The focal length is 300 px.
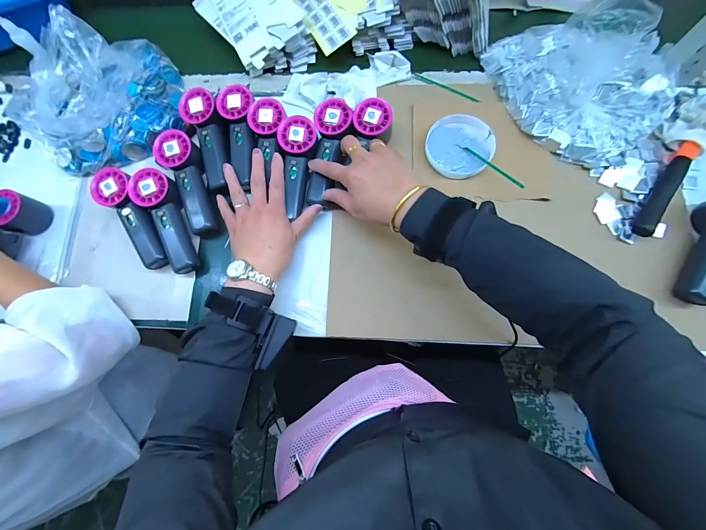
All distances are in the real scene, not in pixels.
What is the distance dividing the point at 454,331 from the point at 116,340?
0.470 meters

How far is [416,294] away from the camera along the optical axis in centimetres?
44.1

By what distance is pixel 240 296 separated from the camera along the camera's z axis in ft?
1.149

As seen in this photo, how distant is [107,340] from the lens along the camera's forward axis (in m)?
0.403

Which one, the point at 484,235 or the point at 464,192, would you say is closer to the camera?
the point at 484,235

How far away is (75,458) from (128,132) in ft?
1.702

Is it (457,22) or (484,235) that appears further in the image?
(457,22)

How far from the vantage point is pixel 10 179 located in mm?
522

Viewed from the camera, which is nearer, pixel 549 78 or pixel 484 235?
pixel 484 235

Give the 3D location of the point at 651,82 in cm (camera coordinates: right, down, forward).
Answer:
(44.5, -27.2, 44.7)

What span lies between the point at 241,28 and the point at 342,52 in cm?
17.4

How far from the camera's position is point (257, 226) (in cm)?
40.3

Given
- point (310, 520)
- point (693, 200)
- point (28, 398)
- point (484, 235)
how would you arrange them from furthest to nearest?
point (693, 200) → point (28, 398) → point (484, 235) → point (310, 520)

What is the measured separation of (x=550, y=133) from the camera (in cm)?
44.6

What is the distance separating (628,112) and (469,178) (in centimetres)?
24.1

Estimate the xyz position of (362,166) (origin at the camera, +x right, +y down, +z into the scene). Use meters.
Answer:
(0.012, -0.121, 0.369)

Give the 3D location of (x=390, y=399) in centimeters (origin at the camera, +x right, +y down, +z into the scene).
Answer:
(5.2, 18.6, 41.6)

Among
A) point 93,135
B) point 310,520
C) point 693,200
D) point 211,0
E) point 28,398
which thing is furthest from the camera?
point 211,0

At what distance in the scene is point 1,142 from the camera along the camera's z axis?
0.527m

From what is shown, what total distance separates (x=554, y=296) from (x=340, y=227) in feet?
0.940

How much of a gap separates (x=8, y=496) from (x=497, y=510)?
0.603 meters

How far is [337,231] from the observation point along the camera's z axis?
0.450 metres

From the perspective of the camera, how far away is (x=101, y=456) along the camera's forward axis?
49.5 centimetres
